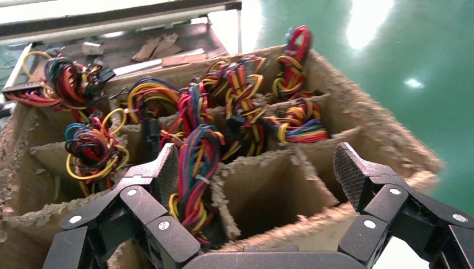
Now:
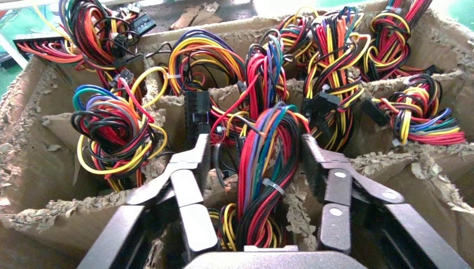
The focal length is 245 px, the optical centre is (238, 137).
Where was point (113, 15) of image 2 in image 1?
[83, 70]
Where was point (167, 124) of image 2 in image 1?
[129, 145]
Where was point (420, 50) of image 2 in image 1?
[311, 79]
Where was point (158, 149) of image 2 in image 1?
[122, 163]
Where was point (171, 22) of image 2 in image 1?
[133, 53]
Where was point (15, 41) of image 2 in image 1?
[3, 92]
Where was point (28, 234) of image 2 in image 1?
[28, 231]
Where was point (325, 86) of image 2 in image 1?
[239, 110]
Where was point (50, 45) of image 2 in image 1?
[32, 93]
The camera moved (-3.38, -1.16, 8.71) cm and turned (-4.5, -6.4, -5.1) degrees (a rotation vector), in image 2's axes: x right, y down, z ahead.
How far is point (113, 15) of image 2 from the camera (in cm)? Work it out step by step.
Match in image 1: (83, 70)
Lens distortion: small
Corrected for the turn = (83, 70) rotated by (4.5, 6.4, 5.1) degrees = (122, 42)
Shift in y = 42 - 15 = 27 px
Pixels from centre = 42 - 137 = -95 px
Depth = (focal length · move down - pixels from centre · move ahead) / shift = (245 · (-1.16) - (-95) · 8.71) / 27 = (-284.2 - (-827.45)) / 27 = 543.25 / 27 = 20.1 cm
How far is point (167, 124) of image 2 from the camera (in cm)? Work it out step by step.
Match in image 1: (129, 145)
Lens distortion: small
Corrected for the turn = (129, 145) rotated by (4.5, 6.4, 5.1) degrees = (161, 118)
Shift in x = 161 - 167 = -6 px, too small to triangulate
Estimated depth ≈ 21.3 cm
